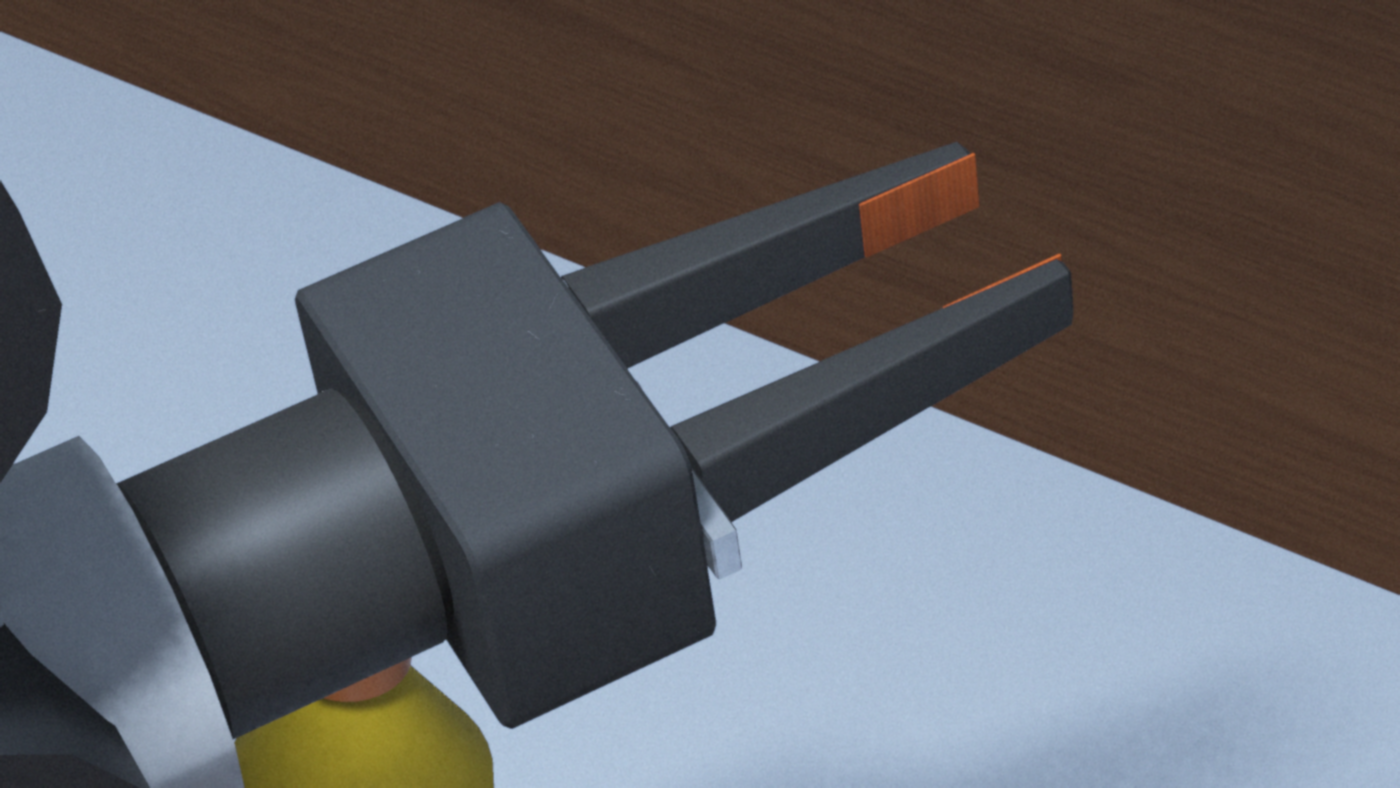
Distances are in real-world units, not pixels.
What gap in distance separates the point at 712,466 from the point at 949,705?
1.394ft

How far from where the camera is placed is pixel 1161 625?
52.13 inches

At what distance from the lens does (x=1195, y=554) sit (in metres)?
1.35

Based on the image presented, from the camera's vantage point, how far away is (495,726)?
1.29 metres

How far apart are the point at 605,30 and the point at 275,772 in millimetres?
1499

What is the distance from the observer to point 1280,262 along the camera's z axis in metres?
2.40

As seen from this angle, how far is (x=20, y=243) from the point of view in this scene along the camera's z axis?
28.97 inches

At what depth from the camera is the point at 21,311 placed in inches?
29.33

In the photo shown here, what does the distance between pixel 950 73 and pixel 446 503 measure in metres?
1.69

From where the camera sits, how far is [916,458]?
1.38 meters

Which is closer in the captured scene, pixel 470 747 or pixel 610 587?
pixel 610 587

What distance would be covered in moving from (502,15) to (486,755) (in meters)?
1.49

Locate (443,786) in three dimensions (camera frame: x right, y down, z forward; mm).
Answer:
(-63, 97, 1087)

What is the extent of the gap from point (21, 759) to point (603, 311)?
173mm

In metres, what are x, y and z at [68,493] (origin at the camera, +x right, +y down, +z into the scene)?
(-0.123, 0.019, 0.860)

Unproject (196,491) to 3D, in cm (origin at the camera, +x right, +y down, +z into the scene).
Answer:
(-10.0, 1.9, 87.1)

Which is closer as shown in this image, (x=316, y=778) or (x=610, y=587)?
(x=610, y=587)

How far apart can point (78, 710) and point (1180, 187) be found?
1665mm

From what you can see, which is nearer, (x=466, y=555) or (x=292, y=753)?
(x=466, y=555)

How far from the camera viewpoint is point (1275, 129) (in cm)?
248.6

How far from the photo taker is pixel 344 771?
107.5cm
